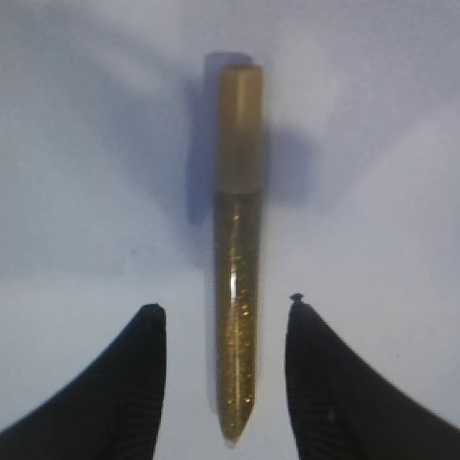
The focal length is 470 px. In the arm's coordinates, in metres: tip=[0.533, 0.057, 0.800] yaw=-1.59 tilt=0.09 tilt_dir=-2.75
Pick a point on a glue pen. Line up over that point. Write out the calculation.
Glue pen: pixel (238, 268)
Where the gripper would land: (224, 284)
Error right in the image ≈ 0.004 m
Error up in the image ≈ 0.005 m
Image right, in the arm's axes = (cos(yaw), sin(yaw)) = (cos(-1.59), sin(-1.59)) = (-0.019, -1.000)
Image up, in the arm's axes = (-sin(yaw), cos(yaw)) = (1.000, -0.019)
Move = error right × image right + error up × image up = 0.004 × (-0.019, -1.000) + 0.005 × (1.000, -0.019) = (0.005, -0.004) m
New position = tip + move = (0.533, 0.057) + (0.005, -0.004) = (0.538, 0.053) m
Distance to move = √(0.005² + (-0.004)²) = 0.006 m
Lined up to begin with (within 0.02 m)? 0.006 < 0.02, so yes
